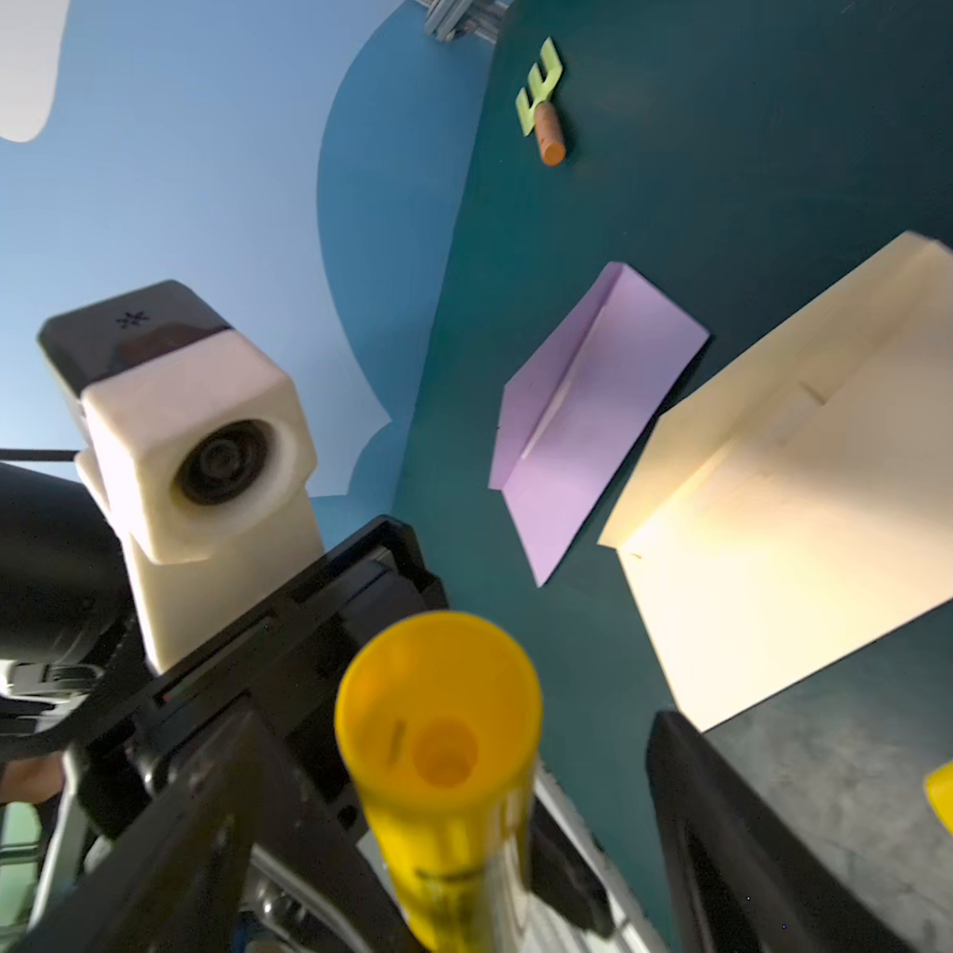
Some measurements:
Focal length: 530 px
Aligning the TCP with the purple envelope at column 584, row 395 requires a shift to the right.
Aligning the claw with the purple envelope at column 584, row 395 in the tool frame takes 0.11 meters to the right and 0.07 meters down.
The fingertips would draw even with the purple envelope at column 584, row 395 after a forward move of 0.34 meters.
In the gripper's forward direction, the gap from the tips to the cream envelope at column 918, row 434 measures 0.14 meters.
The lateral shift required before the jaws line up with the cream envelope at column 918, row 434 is 0.19 meters to the right.
